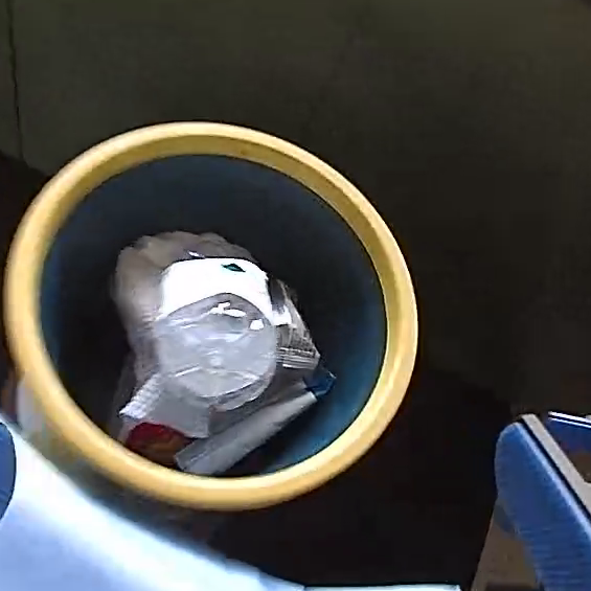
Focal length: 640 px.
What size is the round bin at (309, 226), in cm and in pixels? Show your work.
Actual size ≈ 23.1 cm
Opposite edges: (4, 316), (416, 316)
Apparent size = 416 - 4 = 412 px
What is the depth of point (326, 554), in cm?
89.2
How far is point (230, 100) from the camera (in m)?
0.732
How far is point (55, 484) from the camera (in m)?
0.247
